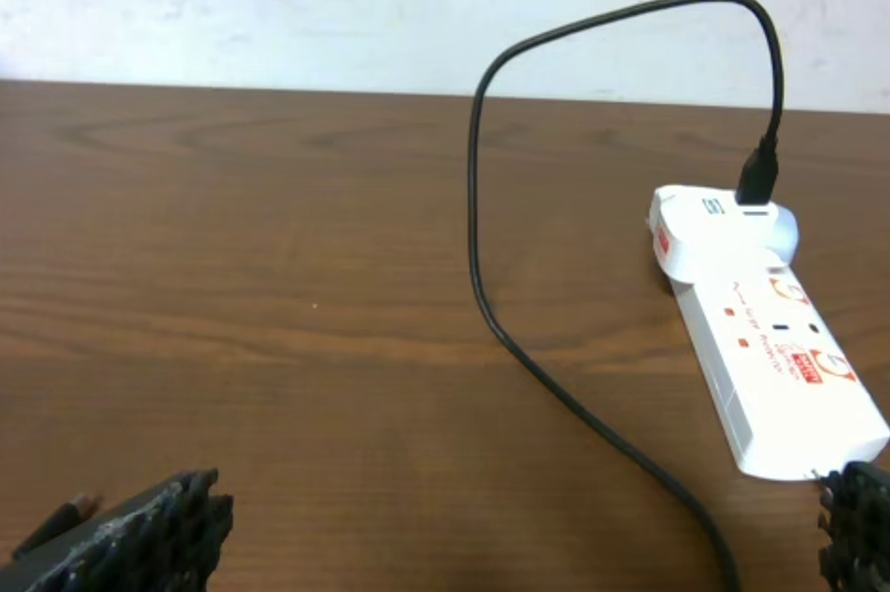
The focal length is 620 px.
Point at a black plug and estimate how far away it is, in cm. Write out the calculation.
Pixel: (756, 182)
Endpoints: (749, 205), (772, 137)
Size in the image = √((772 − 749)² + (205 − 137)²) = 72 px
Actual size ≈ 3.5 cm
Depth = focal length × actual size ÷ size in the image = 620 × 3.5 ÷ 72 = 30.1 cm
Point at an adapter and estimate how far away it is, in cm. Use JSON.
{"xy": [803, 422], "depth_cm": 23.8}
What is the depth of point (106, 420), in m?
0.266
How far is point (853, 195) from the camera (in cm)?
44.9
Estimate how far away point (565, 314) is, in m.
0.324
